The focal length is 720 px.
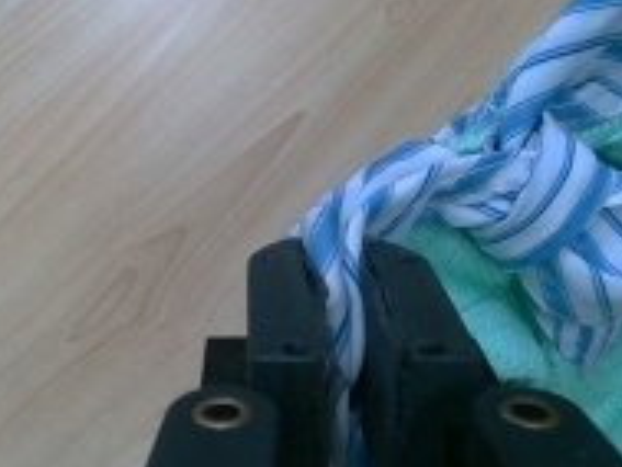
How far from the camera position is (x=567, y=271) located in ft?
0.361

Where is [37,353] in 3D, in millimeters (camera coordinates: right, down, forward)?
(-101, 44, 255)

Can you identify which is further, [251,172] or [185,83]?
[185,83]

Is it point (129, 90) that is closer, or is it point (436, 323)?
point (436, 323)

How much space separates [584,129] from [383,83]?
0.194 metres

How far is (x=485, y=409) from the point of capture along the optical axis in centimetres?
7.1

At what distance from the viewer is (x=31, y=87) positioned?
1.054ft

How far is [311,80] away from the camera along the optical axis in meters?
0.314

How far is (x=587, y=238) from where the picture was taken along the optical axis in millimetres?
112

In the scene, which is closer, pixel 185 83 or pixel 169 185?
pixel 169 185

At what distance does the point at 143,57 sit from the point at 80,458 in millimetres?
182

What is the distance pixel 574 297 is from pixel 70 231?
21.7cm

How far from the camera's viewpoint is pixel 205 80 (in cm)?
31.7

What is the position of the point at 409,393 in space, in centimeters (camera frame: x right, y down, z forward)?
(1.0, 1.7, 7.5)

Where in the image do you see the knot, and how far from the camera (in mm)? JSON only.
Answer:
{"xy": [482, 162], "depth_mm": 99}

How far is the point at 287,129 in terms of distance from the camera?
0.301m

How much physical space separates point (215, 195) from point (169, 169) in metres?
0.025

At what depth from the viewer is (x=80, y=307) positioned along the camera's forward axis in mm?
264
